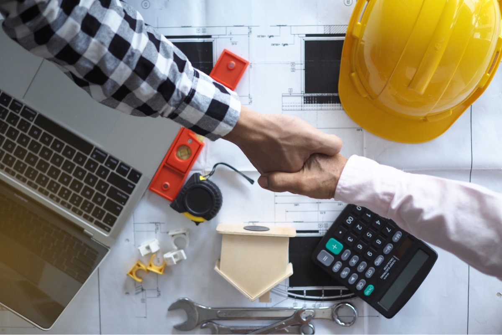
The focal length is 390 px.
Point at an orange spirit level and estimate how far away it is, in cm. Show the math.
Position in the image: (176, 164)
Opposite edges: (160, 195), (193, 132)
Apparent size = sqrt((193 - 160)**2 + (195 - 132)**2) = 71 px
True size ~ 10.0 cm
Distance from the camera = focal length * true size / apparent size = 390 * 10.0 / 71 = 54.9 cm
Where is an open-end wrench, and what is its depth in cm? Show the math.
Position in the image: (249, 314)
Opposite edges: (167, 310), (356, 313)
Apparent size = sqrt((356 - 167)**2 + (313 - 310)**2) = 189 px
True size ~ 27.1 cm
Distance from the camera = focal length * true size / apparent size = 390 * 27.1 / 189 = 55.9 cm
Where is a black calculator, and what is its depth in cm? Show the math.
Position in the image: (375, 258)
Opposite edges: (328, 230), (419, 286)
Apparent size = sqrt((419 - 328)**2 + (286 - 230)**2) = 107 px
True size ~ 14.8 cm
Distance from the camera = focal length * true size / apparent size = 390 * 14.8 / 107 = 53.9 cm
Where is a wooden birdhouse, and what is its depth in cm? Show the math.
Position in the image: (254, 257)
Opposite edges: (221, 256), (286, 258)
Apparent size = sqrt((286 - 221)**2 + (258 - 256)**2) = 65 px
True size ~ 8.9 cm
Distance from the camera = focal length * true size / apparent size = 390 * 8.9 / 65 = 53.4 cm
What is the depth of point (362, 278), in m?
0.55
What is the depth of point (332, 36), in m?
0.56
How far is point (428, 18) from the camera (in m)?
0.46
